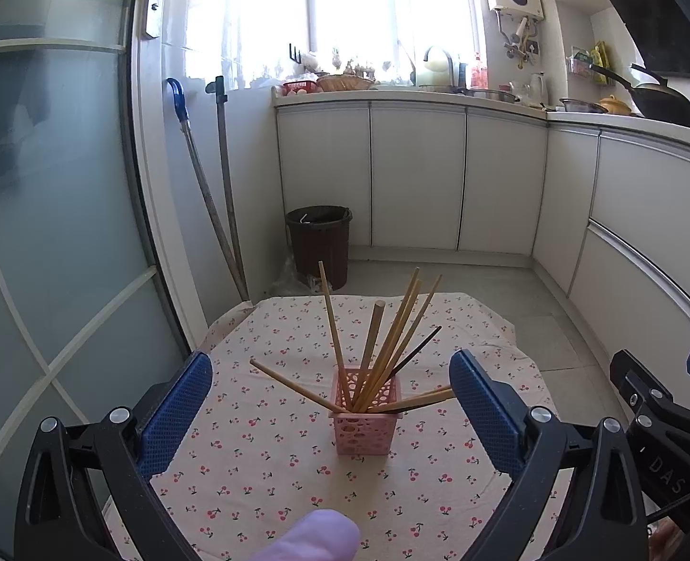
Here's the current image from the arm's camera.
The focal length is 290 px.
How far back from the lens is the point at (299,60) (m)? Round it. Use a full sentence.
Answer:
The distance from the camera to the point at (299,60) is 1.26 m.
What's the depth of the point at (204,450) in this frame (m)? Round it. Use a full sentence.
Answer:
The range from the camera to the point at (204,450) is 0.32 m.
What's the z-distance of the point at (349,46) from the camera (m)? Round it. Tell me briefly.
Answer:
The depth of the point at (349,46) is 1.40 m.
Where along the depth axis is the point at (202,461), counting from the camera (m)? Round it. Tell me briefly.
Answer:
The point at (202,461) sits 0.30 m from the camera.
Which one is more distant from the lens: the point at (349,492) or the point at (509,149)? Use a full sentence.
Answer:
Comparing how far the point at (349,492) and the point at (509,149) are from the camera, the farther is the point at (509,149).
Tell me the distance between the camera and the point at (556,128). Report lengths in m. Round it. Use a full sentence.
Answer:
In this image, the depth of the point at (556,128) is roughly 0.86 m.
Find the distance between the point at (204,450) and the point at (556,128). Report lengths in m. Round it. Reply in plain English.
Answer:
Straight-line distance, the point at (204,450) to the point at (556,128): 1.49 m.
